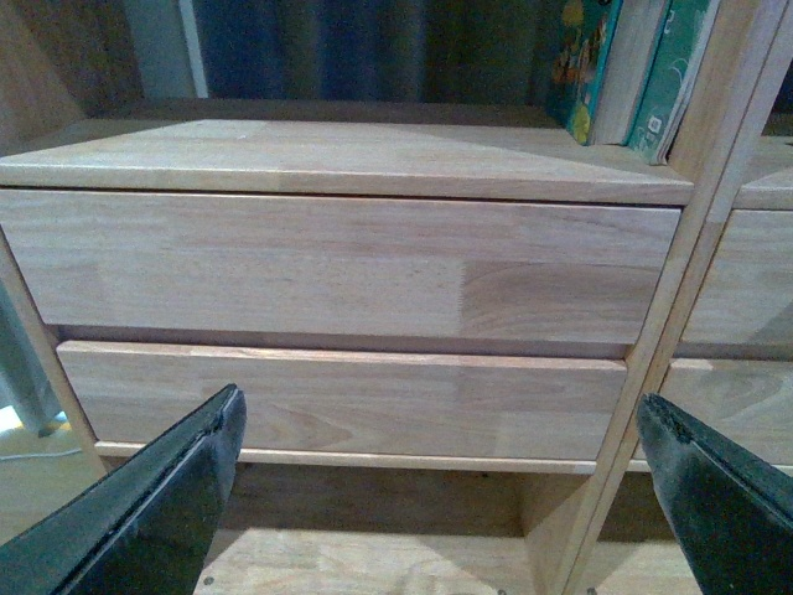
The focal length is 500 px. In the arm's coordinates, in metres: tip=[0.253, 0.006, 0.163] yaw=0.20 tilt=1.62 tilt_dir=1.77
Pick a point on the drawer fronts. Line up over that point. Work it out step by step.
Drawer fronts: at (347, 268)
Spot straight below the gripper: (427, 556)
Offset right in the picture: about -0.047 m
Offset up in the picture: about 0.307 m
Picture right, in the arm's axes = (cos(yaw), sin(yaw)) = (cos(0.20), sin(0.20)) = (0.980, 0.199)
Picture up, in the arm's axes = (-sin(yaw), cos(yaw)) = (-0.199, 0.980)
Move = offset right * picture right + offset up * picture up = -0.047 * (0.980, 0.199) + 0.307 * (-0.199, 0.980) = (-0.107, 0.292) m
Goal = tip + move = (0.253, 0.006) + (-0.107, 0.292) = (0.146, 0.298) m
Distance to move = sqrt((-0.107)^2 + 0.292^2) = 0.311 m
Already lined up (within 0.02 m)? 0.311 >= 0.02, so no
